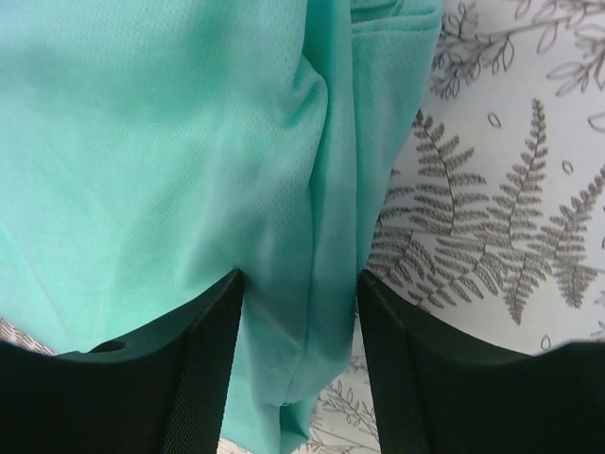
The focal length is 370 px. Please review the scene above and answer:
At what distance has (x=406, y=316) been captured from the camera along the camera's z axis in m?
0.10

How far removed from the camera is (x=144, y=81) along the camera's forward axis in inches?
4.98

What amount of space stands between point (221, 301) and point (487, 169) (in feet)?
0.30

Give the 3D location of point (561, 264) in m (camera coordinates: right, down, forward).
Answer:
(0.086, 0.011, 0.122)

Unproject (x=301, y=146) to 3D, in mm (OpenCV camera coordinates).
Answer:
(-1, -26, 113)

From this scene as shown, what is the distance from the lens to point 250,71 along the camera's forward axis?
4.38 inches

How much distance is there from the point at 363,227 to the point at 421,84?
50 millimetres

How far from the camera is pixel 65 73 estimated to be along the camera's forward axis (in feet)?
0.45

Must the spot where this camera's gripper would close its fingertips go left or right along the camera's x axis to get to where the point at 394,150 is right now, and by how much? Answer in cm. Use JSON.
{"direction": "right", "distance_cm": 3.2}

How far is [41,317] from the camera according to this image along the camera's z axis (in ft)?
0.75

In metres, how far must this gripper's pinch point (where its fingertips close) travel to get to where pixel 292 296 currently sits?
0.02

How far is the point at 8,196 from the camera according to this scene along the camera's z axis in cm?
19.2

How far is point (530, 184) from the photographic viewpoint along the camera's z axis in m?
0.12

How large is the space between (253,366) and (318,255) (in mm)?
55

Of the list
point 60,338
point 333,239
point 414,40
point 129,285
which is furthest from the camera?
point 60,338

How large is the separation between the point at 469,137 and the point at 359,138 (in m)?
0.04

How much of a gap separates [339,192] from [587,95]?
74 millimetres

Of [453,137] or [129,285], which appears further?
[129,285]

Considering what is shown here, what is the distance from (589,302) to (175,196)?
154 millimetres

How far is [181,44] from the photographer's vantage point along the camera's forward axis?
0.379ft

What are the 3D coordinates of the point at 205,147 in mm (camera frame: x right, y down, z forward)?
(-35, -30, 132)

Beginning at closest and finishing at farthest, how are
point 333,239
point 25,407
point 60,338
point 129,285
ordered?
point 25,407, point 333,239, point 129,285, point 60,338

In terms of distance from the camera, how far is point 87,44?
0.412 ft

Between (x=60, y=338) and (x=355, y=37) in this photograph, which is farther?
(x=60, y=338)

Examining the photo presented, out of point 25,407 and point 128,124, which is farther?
point 128,124

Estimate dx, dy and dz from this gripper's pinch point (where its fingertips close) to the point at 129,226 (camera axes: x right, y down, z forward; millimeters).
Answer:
(-75, -21, 15)

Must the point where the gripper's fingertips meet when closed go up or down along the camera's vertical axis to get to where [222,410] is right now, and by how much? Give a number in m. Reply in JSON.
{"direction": "down", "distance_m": 0.032}
